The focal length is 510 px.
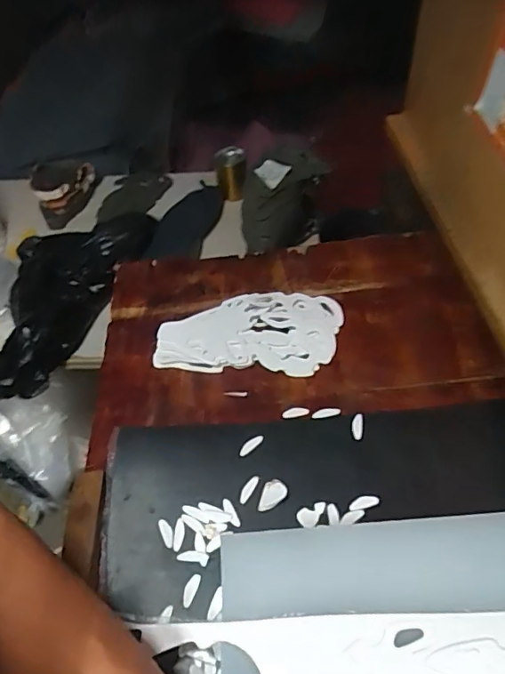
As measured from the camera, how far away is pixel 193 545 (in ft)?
1.65

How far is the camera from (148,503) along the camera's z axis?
539mm

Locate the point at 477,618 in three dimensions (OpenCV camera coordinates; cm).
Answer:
(18.5, 23.1, 41.7)

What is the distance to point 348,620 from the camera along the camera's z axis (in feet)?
1.39

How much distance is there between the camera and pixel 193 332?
2.209ft

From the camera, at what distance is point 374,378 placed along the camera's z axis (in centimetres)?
61.6

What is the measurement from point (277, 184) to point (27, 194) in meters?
0.58

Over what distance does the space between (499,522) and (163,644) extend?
315 millimetres

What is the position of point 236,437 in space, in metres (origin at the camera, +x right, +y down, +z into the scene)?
(-0.018, 0.113, 0.576)

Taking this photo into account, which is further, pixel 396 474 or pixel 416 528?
pixel 396 474

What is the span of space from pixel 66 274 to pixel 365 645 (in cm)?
76.7

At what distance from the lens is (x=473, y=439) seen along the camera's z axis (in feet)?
1.78

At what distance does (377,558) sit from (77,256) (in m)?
0.73

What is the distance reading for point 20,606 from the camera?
328mm

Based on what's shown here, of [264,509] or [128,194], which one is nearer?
[264,509]

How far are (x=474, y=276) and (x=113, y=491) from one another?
0.47 metres

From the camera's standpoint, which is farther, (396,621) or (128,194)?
(128,194)

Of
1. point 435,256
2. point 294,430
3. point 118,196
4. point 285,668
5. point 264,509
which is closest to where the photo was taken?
point 285,668

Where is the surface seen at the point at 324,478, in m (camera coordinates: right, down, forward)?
(0.075, 0.149, 0.534)

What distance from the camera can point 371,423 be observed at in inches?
22.87

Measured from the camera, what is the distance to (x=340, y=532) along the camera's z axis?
18.78 inches

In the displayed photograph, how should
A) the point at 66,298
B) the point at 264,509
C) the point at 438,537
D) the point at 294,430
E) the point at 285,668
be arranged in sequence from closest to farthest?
the point at 285,668 → the point at 438,537 → the point at 264,509 → the point at 294,430 → the point at 66,298

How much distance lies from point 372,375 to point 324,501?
173 millimetres
